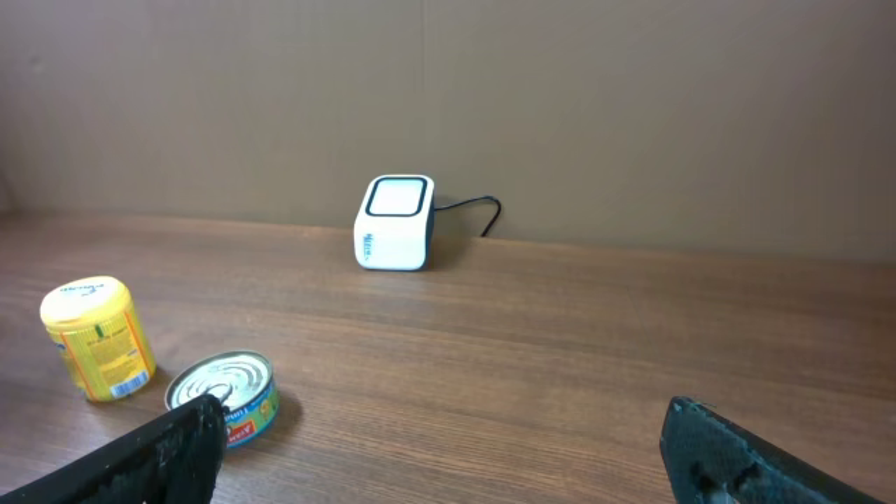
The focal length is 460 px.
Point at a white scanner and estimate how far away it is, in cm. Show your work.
Location: (394, 223)
Edge pixels: (354, 223), (433, 223)
Size in the image = 433 - 354 = 79 px
Real size: about 9.6 cm
Distance from the camera = focal length * real size / size in the image = 460 * 9.6 / 79 = 55.9 cm
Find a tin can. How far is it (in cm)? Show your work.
Location: (88, 314)
Edge pixels: (76, 280), (119, 397)
Size in the image = sqrt((119 - 76)^2 + (397 - 280)^2) = 125 px
Real size: about 10.0 cm
Distance from the camera = focal length * real size / size in the image = 460 * 10.0 / 125 = 36.8 cm
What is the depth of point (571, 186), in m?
0.600
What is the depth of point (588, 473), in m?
0.292
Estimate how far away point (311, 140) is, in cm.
66.7
